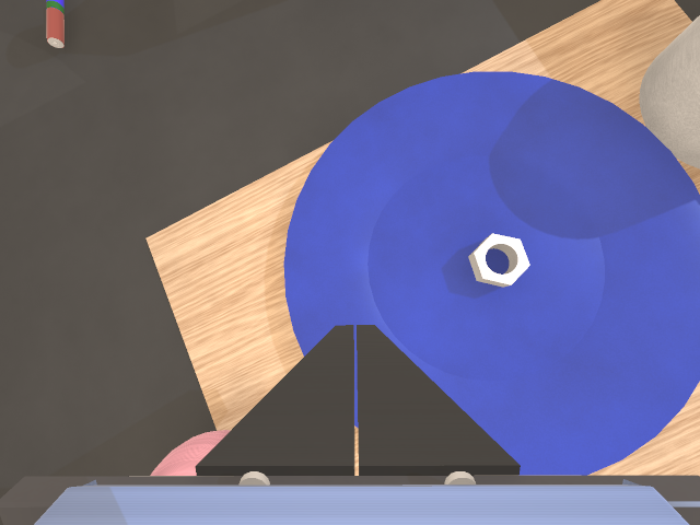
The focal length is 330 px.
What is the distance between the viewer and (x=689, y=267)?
17.3cm

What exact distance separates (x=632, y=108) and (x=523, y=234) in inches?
4.08

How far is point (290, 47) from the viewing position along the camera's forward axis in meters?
0.239

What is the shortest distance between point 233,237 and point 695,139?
0.883ft

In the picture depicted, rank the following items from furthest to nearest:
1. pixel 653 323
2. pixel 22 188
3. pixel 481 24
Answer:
pixel 22 188 → pixel 481 24 → pixel 653 323

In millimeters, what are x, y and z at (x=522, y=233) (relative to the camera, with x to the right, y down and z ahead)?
(100, -17, 194)

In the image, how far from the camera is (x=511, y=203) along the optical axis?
0.198 meters

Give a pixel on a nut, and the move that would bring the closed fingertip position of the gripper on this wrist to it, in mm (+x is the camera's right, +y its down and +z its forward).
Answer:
(512, 255), offset (88, -35, 62)

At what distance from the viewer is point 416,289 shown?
19.7cm

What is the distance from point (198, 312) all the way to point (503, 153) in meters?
0.215

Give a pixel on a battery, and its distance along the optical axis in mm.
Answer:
[55,23], 258 mm

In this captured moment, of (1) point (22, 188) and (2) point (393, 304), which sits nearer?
(2) point (393, 304)

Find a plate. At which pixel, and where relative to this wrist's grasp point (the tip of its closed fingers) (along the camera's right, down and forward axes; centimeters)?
[580,226], offset (12.9, -5.1, 6.7)

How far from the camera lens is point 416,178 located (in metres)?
0.207

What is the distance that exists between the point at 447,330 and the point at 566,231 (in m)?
0.089

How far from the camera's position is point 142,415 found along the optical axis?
212mm

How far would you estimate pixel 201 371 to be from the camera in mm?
209

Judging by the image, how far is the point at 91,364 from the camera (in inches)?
8.71

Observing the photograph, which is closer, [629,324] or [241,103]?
[629,324]

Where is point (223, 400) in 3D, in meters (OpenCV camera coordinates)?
(-0.077, 0.085, 0.205)
